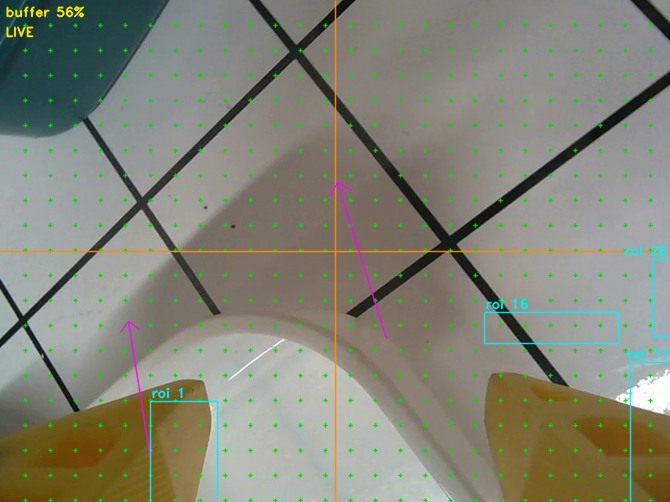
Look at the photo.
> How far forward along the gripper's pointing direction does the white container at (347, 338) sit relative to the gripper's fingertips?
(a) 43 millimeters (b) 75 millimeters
(b)
